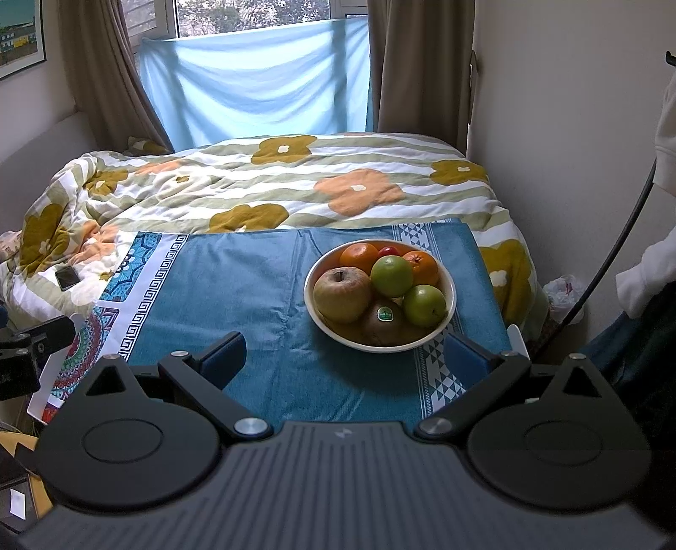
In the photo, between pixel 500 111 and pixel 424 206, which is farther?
pixel 500 111

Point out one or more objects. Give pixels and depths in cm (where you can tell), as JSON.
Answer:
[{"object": "sticker", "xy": [385, 314], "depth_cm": 36.5}, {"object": "small red fruit", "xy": [389, 251]}, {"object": "yellowish apple", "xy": [342, 293], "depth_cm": 36.7}, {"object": "blue cloth", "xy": [253, 288], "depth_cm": 46.3}, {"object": "cream bowl", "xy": [448, 311], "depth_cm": 37.9}]

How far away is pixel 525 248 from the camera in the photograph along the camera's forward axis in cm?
77.7

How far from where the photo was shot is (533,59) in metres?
0.786

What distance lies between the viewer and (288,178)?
43.52 inches

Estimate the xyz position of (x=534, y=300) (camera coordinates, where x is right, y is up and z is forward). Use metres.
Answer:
(0.511, -0.103, 0.720)

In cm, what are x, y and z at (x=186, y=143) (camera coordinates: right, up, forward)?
(-94.3, 71.7, 164.6)

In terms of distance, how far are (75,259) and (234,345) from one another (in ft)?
3.754

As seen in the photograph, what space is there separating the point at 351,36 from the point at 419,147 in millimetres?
728

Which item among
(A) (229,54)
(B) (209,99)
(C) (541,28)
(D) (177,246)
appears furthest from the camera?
(B) (209,99)

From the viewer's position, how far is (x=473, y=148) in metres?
1.427

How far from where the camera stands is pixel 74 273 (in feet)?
2.514

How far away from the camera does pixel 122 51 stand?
109.4 cm

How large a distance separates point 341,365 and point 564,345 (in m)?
0.875

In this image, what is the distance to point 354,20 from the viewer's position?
50.15 inches

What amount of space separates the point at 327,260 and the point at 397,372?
0.627ft

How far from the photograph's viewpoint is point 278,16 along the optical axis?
48.91 inches

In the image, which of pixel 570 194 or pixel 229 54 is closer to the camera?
pixel 570 194
